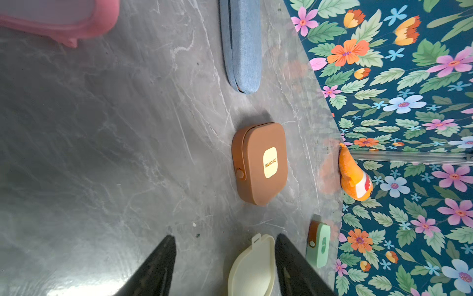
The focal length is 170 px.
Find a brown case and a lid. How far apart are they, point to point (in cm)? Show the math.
Brown case: at (260, 165), depth ≈ 22.9 cm
Lid: at (252, 275), depth ≈ 26.4 cm
Gap across the image ≈ 16.9 cm
Depth gap = 26.4 - 22.9 = 3.5 cm
Total distance = √(gap across the image² + depth gap²) = √(16.9² + 3.5²) = 17.3 cm
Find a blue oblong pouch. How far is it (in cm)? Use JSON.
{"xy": [240, 19], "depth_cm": 18.7}
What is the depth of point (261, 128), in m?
0.229
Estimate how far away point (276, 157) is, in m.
0.259
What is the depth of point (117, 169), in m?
0.134
